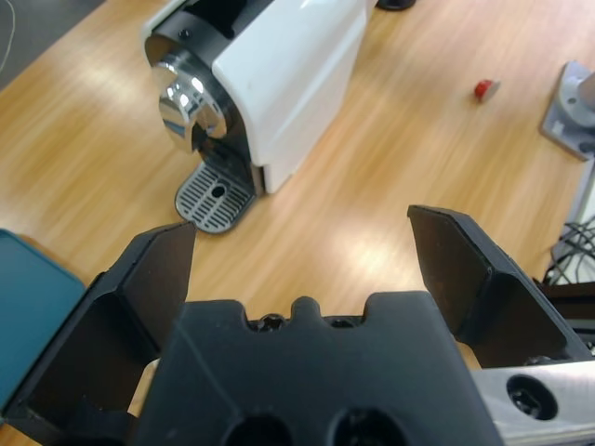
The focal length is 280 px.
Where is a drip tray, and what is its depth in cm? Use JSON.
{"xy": [211, 200], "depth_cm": 33.9}
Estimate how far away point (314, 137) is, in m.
0.368
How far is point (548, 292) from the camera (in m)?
0.269
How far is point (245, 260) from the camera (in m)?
0.352
